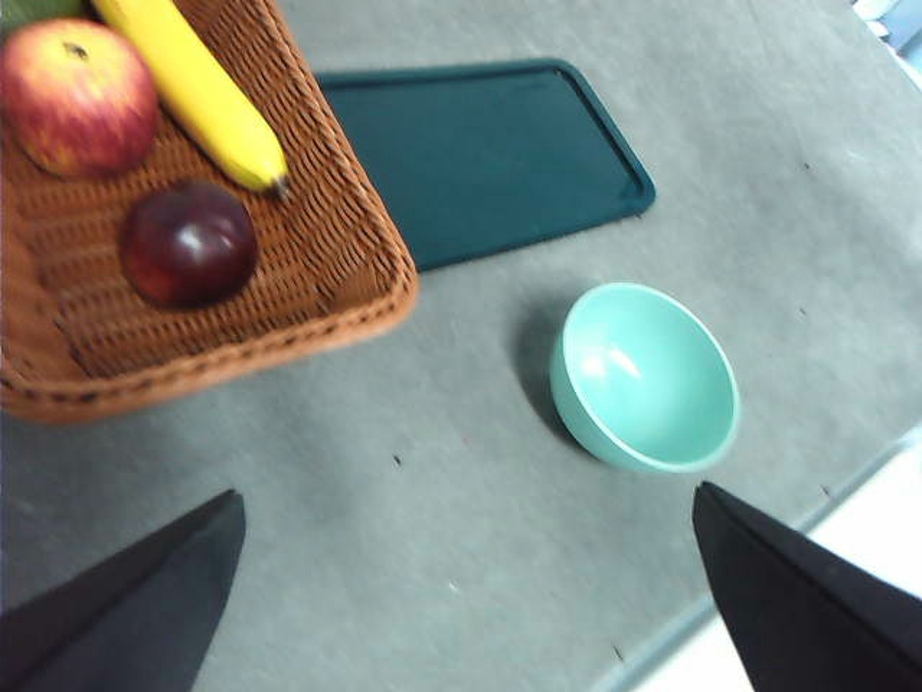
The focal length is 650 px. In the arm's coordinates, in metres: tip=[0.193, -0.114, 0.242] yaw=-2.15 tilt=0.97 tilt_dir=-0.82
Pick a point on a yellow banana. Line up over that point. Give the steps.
Yellow banana: pixel (196, 90)
Where the gripper would land: (314, 662)
Offset right in the image ≈ -0.107 m
Offset up in the image ≈ 0.272 m
Image right, in the arm's axes = (cos(yaw), sin(yaw)) = (cos(-2.15), sin(-2.15)) = (-0.547, -0.837)
Image up, in the arm's axes = (-sin(yaw), cos(yaw)) = (0.837, -0.547)
Move = offset right × image right + offset up × image up = -0.107 × (-0.547, -0.837) + 0.272 × (0.837, -0.547) = (0.286, -0.059) m
Goal = tip + move = (0.193, -0.114) + (0.286, -0.059) = (0.479, -0.173) m
Distance to move = √(0.286² + (-0.059)²) = 0.292 m
Already lined up (within 0.02 m)? 0.292 ≥ 0.02, so no
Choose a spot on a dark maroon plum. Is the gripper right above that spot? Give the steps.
Dark maroon plum: pixel (190, 244)
Where the gripper would land: (314, 662)
Offset right in the image ≈ -0.086 m
Offset up in the image ≈ 0.159 m
Image right, in the arm's axes = (cos(yaw), sin(yaw)) = (cos(-2.15), sin(-2.15)) = (-0.547, -0.837)
Image up, in the arm's axes = (-sin(yaw), cos(yaw)) = (0.837, -0.547)
Move = offset right × image right + offset up × image up = -0.086 × (-0.547, -0.837) + 0.159 × (0.837, -0.547) = (0.180, -0.015) m
Goal = tip + move = (0.193, -0.114) + (0.180, -0.015) = (0.373, -0.129) m
Distance to move = √(0.180² + (-0.015)²) = 0.181 m
Lined up (within 0.02 m)? 0.181 ≥ 0.02, so no
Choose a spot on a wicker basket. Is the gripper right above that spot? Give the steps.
Wicker basket: pixel (317, 273)
Where the gripper would land: (314, 662)
Offset right in the image ≈ -0.028 m
Offset up in the image ≈ 0.199 m
Image right, in the arm's axes = (cos(yaw), sin(yaw)) = (cos(-2.15), sin(-2.15)) = (-0.547, -0.837)
Image up, in the arm's axes = (-sin(yaw), cos(yaw)) = (0.837, -0.547)
Move = offset right × image right + offset up × image up = -0.028 × (-0.547, -0.837) + 0.199 × (0.837, -0.547) = (0.182, -0.085) m
Goal = tip + move = (0.193, -0.114) + (0.182, -0.085) = (0.375, -0.199) m
Distance to move = √(0.182² + (-0.085)²) = 0.201 m
Lined up (within 0.02 m)? 0.201 ≥ 0.02, so no
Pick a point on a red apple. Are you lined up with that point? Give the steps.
Red apple: pixel (78, 95)
Where the gripper would land: (314, 662)
Offset right in the image ≈ -0.149 m
Offset up in the image ≈ 0.222 m
Image right, in the arm's axes = (cos(yaw), sin(yaw)) = (cos(-2.15), sin(-2.15)) = (-0.547, -0.837)
Image up, in the arm's axes = (-sin(yaw), cos(yaw)) = (0.837, -0.547)
Move = offset right × image right + offset up × image up = -0.149 × (-0.547, -0.837) + 0.222 × (0.837, -0.547) = (0.267, 0.003) m
Goal = tip + move = (0.193, -0.114) + (0.267, 0.003) = (0.460, -0.111) m
Distance to move = √(0.267² + 0.003²) = 0.267 m
Lined up (within 0.02 m)? 0.267 ≥ 0.02, so no
